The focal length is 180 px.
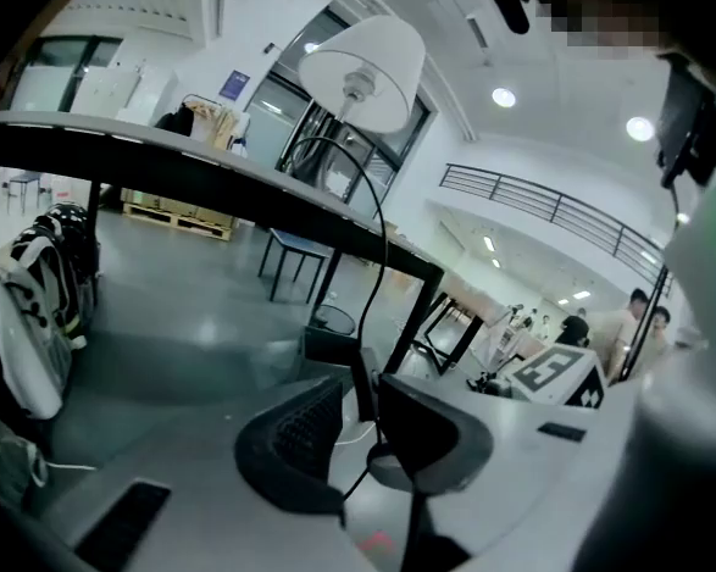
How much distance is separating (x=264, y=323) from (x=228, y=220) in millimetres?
1374

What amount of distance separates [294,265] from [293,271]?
0.605ft

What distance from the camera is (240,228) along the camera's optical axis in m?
2.240

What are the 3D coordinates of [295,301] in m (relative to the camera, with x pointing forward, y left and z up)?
(1.367, 0.475, -0.122)

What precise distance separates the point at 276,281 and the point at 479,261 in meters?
6.036

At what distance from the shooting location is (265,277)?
57.17 inches

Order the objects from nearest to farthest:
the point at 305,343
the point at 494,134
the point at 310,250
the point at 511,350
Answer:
1. the point at 305,343
2. the point at 310,250
3. the point at 511,350
4. the point at 494,134

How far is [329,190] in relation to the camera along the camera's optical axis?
3539 millimetres

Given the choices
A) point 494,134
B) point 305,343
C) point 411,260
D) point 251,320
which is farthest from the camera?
point 494,134

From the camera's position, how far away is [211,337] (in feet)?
2.320

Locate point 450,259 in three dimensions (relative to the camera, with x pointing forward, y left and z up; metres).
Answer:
(5.561, -2.987, 0.862)

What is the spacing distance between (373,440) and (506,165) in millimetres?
5800

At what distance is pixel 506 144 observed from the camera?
3289 mm

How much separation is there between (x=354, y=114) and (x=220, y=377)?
0.920 m

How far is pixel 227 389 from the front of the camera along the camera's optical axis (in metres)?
0.555

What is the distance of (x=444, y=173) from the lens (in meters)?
4.520

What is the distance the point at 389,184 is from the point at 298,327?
433.6cm

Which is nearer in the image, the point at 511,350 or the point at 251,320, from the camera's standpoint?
the point at 251,320

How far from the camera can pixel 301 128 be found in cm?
248.1

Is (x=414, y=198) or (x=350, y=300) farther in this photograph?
(x=414, y=198)

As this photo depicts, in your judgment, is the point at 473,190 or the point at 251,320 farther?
the point at 473,190

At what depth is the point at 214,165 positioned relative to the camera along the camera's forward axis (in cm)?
13.0

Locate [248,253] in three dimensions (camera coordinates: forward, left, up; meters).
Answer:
(1.702, 1.118, 0.335)
